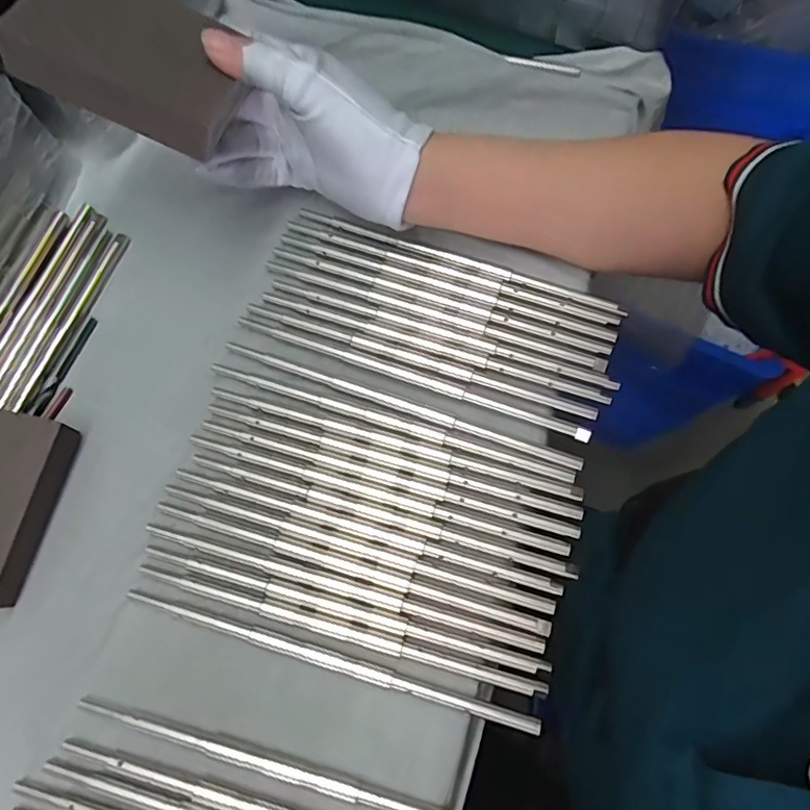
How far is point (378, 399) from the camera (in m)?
0.324
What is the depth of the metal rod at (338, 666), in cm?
28.4
